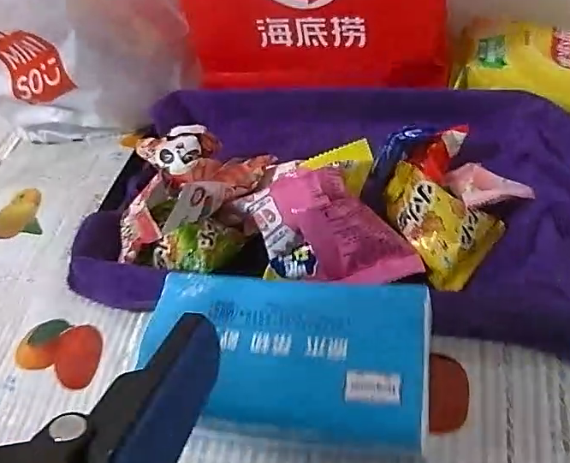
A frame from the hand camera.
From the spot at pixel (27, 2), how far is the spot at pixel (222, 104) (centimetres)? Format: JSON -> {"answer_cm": 20.8}
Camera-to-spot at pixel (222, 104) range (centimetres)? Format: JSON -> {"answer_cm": 48.0}
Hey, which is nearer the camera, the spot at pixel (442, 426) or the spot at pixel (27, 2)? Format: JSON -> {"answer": "spot at pixel (442, 426)"}
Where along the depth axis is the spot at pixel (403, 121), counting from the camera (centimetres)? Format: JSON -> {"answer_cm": 43.6}
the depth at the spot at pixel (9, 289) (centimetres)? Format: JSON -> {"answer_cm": 41.3}
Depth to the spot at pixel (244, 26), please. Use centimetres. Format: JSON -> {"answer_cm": 43.0}
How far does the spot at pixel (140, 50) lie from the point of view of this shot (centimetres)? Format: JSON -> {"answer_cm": 46.7}
